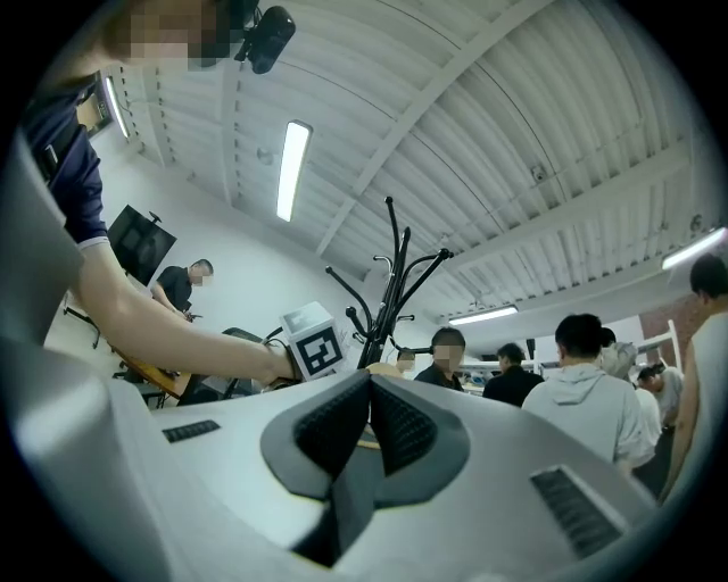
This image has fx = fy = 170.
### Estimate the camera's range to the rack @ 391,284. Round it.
Around 18 in.

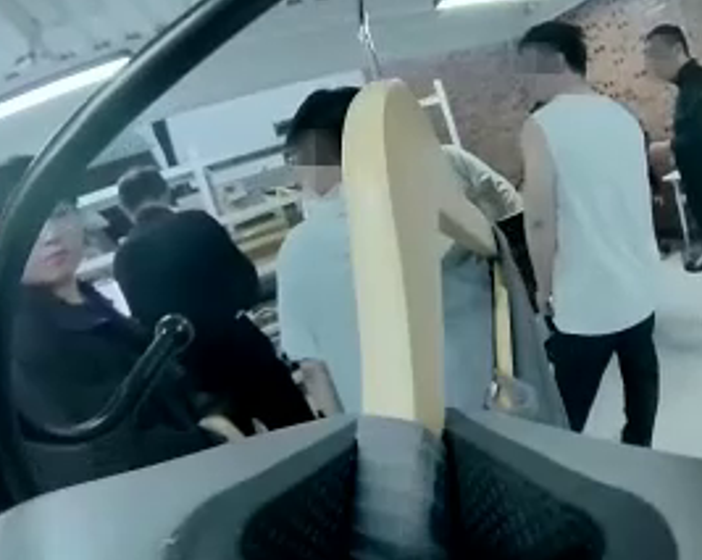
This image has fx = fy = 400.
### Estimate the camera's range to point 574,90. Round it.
Around 39 in.

